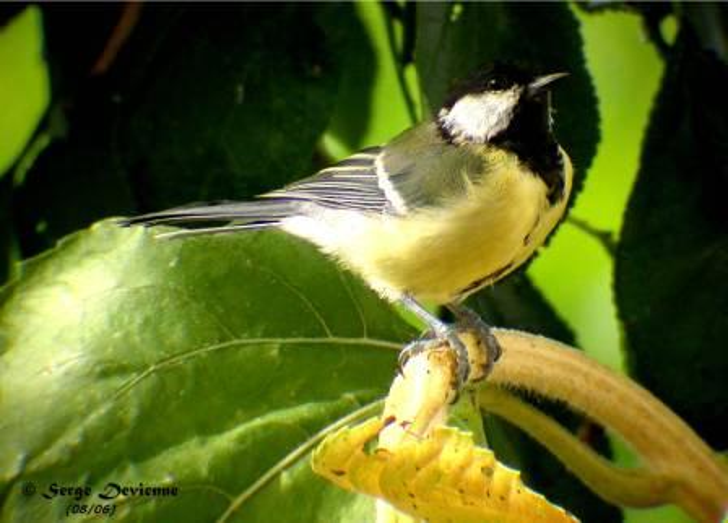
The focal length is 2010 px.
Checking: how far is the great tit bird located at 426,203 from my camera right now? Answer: Around 55.8 cm.
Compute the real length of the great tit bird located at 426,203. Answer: Looks like 12.6 cm.
